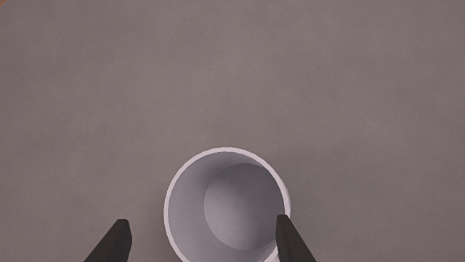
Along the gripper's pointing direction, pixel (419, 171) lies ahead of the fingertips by twelve centimetres.
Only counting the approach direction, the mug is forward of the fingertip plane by twelve centimetres.
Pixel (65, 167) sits twenty-seven centimetres from the gripper's fingertips.
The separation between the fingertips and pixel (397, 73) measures twenty-five centimetres.
